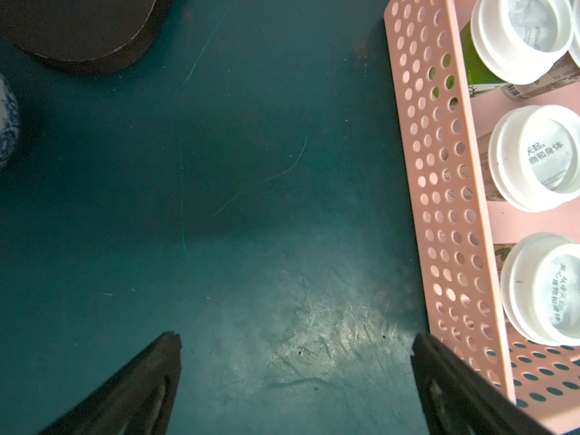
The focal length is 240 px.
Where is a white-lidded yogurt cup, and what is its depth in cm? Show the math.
Pixel: (558, 296)
Opposite edges: (544, 344), (569, 239)
Size in pixels = √((569 − 544)² + (344 − 239)²) = 108 px
Actual size ≈ 6.7 cm
Distance = focal length × actual size ÷ size in pixels = 240 × 6.7 ÷ 108 = 14.9 cm
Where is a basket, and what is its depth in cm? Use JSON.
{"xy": [566, 396], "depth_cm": 16.4}
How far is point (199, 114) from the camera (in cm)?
20.3
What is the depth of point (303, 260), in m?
0.212
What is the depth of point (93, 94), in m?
0.191
